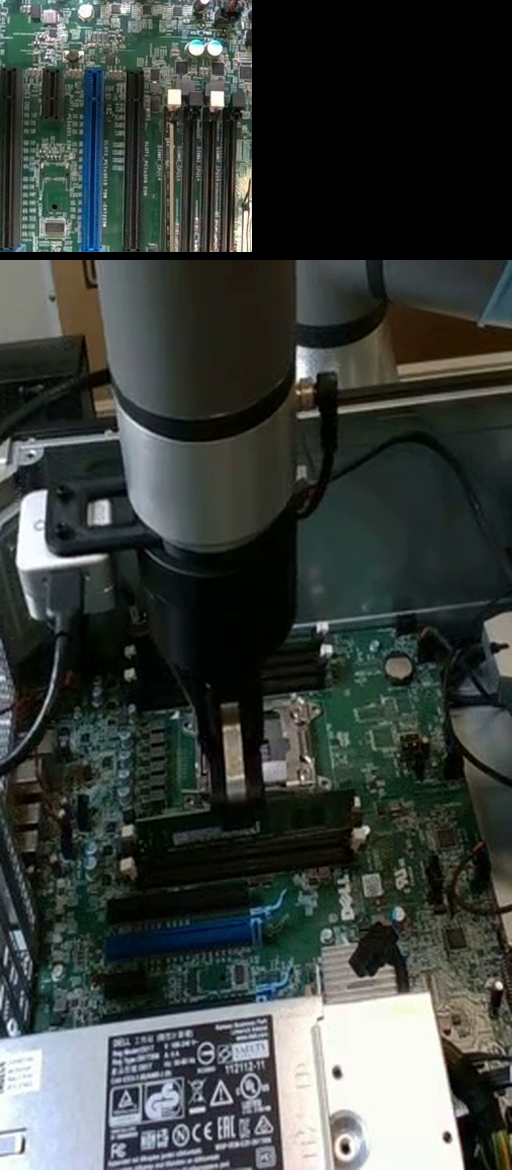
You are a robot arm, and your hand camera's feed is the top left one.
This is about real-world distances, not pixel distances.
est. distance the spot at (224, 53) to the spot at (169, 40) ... 29 mm
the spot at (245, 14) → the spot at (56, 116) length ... 110 mm
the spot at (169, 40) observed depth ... 205 mm
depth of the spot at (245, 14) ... 204 mm
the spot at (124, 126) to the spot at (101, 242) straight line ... 60 mm
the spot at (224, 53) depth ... 205 mm
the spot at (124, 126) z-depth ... 205 mm
